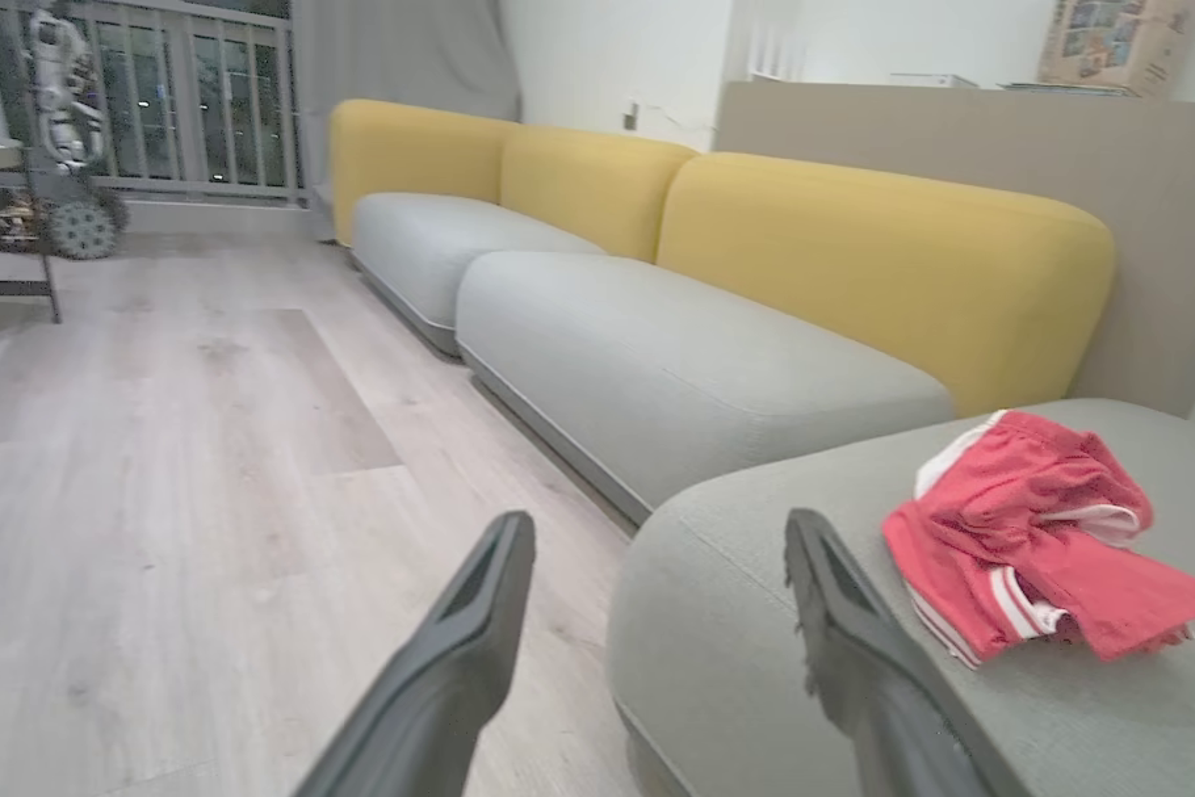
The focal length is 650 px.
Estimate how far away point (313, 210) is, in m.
3.26
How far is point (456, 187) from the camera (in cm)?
271.4
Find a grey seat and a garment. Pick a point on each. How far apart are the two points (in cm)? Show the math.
Grey seat: at (1190, 753), depth: about 39.2 cm
Garment: at (1010, 536), depth: about 45.0 cm
Gap across the image: about 16.0 cm
Depth gap = 45.0 - 39.2 = 5.8 cm
Total distance = sqrt(gap across the image^2 + depth gap^2) = sqrt(16.0^2 + 5.8^2) = 17.0 cm
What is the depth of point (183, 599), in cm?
86.5
